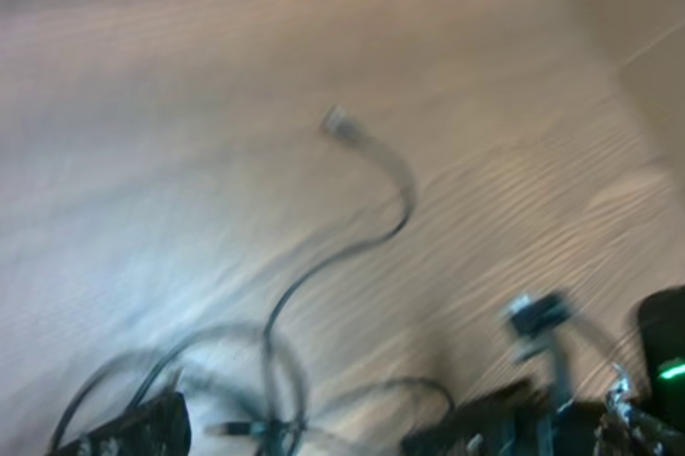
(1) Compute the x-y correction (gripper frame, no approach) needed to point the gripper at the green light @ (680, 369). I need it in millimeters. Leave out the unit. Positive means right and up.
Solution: [+133, -72]
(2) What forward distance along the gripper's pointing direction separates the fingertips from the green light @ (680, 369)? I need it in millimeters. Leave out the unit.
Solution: 102
